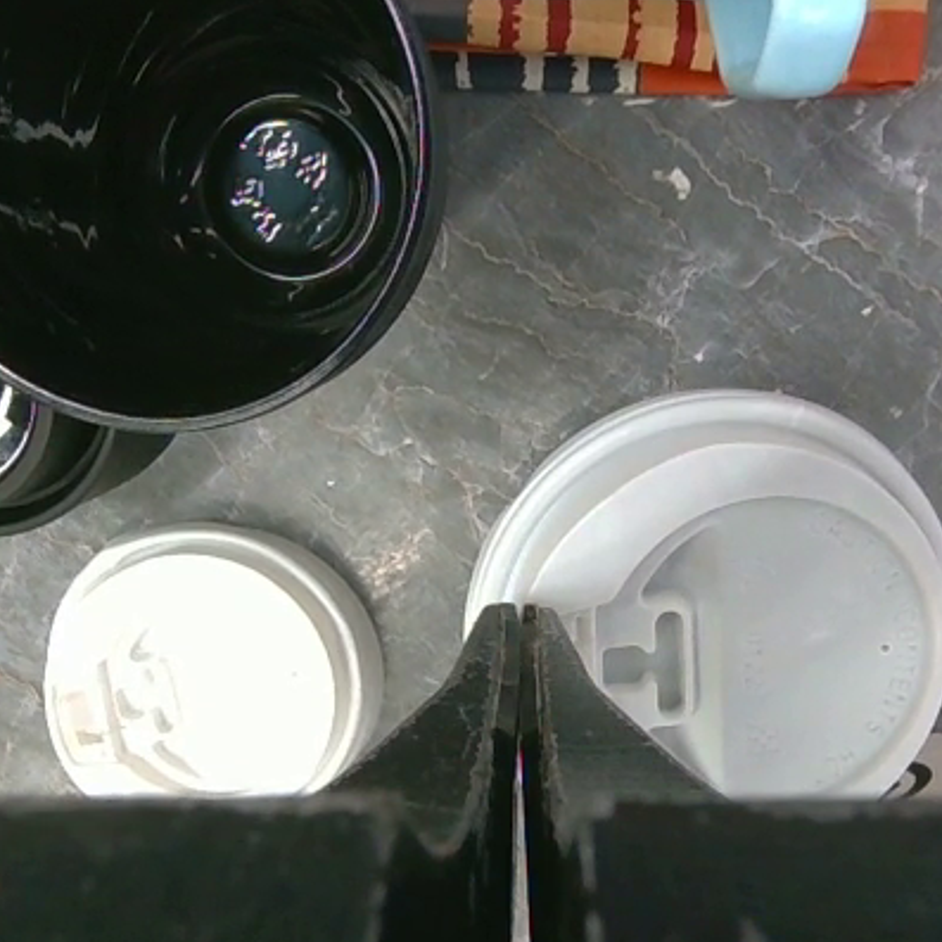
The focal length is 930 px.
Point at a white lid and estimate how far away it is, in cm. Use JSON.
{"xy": [214, 658], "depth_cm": 25.2}
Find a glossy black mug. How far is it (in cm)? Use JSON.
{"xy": [145, 155], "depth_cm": 20.7}
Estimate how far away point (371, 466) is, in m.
0.265
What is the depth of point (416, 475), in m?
0.266
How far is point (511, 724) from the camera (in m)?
0.097
